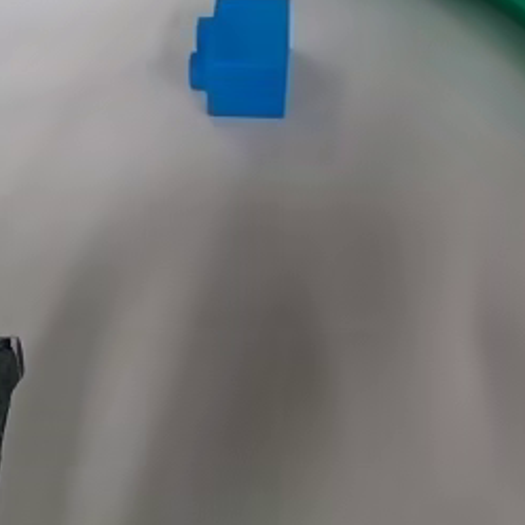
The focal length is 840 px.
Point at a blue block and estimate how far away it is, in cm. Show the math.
Location: (242, 62)
Edges: (194, 53), (289, 58)
Apparent size = sqrt((289 - 194)^2 + (58 - 53)^2) = 95 px
Actual size ≈ 2.3 cm
Distance from the camera = focal length * actual size / apparent size = 840 * 2.3 / 95 = 20.3 cm
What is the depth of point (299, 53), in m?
0.233
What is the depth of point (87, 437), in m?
0.156
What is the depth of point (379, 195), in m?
0.195
